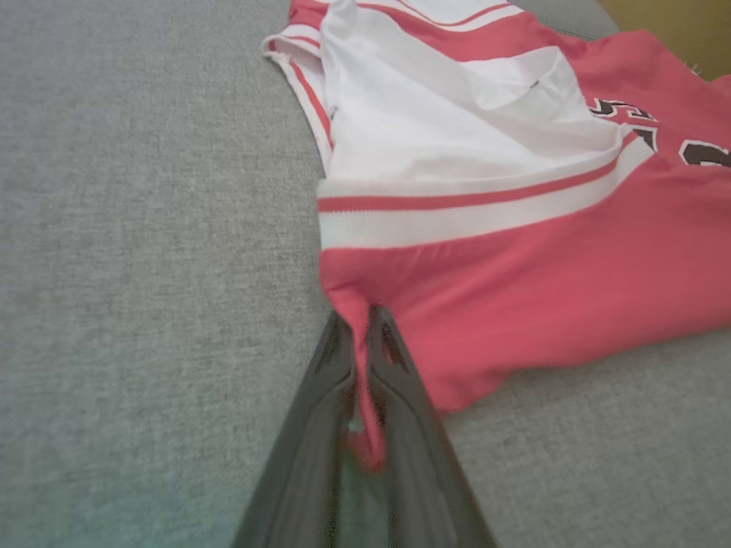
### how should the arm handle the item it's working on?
Pinch the cloth firmly near an edge and move slowly so it doesn't slip or bunch up.

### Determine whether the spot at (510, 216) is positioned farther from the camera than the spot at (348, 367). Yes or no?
Yes

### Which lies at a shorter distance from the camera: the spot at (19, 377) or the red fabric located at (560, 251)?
spot at (19, 377)

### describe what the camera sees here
Dark gripper fingers are at the edge of a red and white jersey-like garment lying on a grey fabric surface.

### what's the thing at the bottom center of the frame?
It's a pair of dark gripper fingers.

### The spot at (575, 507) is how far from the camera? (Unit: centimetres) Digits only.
9.1

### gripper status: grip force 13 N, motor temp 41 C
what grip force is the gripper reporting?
13 N

